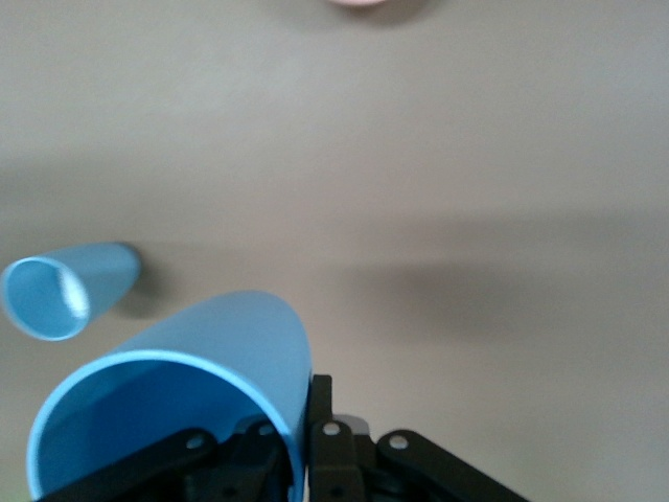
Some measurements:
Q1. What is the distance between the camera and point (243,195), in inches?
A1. 16.6 in

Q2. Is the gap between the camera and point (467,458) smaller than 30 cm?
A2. no

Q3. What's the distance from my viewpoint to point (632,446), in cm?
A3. 46.3 cm

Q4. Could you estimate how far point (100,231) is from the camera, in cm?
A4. 44.6 cm

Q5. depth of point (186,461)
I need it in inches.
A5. 4.0 in

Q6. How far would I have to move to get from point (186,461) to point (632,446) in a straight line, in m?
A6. 0.550 m

